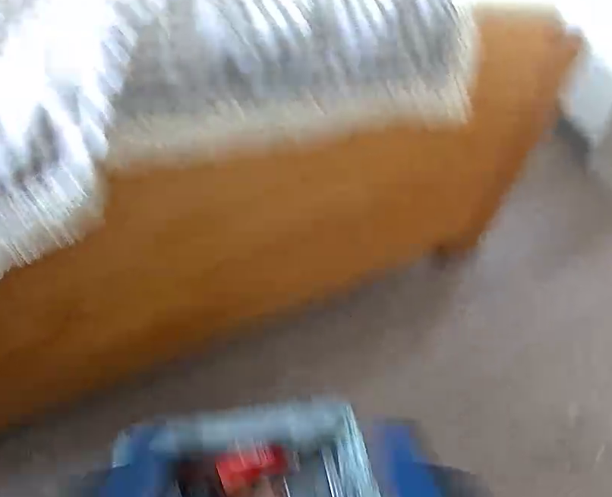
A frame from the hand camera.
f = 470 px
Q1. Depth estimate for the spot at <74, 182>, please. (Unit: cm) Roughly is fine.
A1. 25

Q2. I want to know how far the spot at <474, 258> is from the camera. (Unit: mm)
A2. 754

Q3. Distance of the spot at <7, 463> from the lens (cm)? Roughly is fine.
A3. 50

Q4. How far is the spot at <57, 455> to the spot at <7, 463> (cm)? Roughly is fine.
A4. 8

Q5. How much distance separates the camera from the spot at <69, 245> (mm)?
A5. 318

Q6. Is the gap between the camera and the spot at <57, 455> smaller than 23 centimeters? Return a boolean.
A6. false

